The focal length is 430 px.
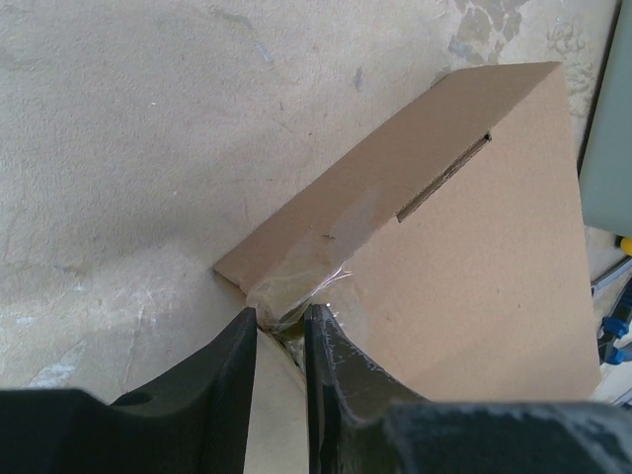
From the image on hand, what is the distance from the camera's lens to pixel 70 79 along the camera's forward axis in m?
0.15

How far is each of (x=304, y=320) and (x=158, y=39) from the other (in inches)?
4.64

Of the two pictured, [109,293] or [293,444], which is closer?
[109,293]

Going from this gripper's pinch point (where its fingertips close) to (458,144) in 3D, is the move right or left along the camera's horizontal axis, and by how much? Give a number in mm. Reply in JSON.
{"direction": "right", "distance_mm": 70}

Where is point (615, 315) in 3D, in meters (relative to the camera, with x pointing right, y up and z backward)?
(0.330, -0.086, -0.467)

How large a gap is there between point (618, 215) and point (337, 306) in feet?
0.93

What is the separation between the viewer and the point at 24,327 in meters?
0.15

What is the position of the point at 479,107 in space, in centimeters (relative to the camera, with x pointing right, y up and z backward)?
(7.5, 6.0, -19.6)

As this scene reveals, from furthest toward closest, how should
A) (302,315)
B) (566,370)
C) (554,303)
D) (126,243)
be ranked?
(566,370) > (554,303) > (126,243) > (302,315)

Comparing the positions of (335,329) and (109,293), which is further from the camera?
(109,293)

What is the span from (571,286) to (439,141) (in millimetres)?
137

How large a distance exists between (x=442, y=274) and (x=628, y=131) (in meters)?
0.24

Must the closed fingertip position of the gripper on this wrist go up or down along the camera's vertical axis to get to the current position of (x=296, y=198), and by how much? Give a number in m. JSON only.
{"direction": "up", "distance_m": 0.044}

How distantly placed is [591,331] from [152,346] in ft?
0.91

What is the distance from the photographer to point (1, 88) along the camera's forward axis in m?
0.14

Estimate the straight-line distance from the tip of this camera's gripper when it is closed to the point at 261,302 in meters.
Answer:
0.01

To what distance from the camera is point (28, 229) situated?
0.488ft

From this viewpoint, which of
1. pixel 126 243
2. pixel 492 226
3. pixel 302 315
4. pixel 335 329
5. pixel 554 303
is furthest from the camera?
pixel 554 303

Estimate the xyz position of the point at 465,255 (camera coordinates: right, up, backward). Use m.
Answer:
(0.066, -0.008, -0.189)

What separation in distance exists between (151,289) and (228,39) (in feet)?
0.36

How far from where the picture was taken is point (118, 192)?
163 millimetres

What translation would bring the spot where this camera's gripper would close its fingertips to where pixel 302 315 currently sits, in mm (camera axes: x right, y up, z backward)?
(6, -2, -1)

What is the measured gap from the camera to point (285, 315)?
0.15 meters

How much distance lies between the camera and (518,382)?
24.8cm

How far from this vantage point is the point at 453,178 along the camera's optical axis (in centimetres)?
17.2

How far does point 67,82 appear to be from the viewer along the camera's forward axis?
146 millimetres

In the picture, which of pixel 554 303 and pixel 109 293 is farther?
pixel 554 303
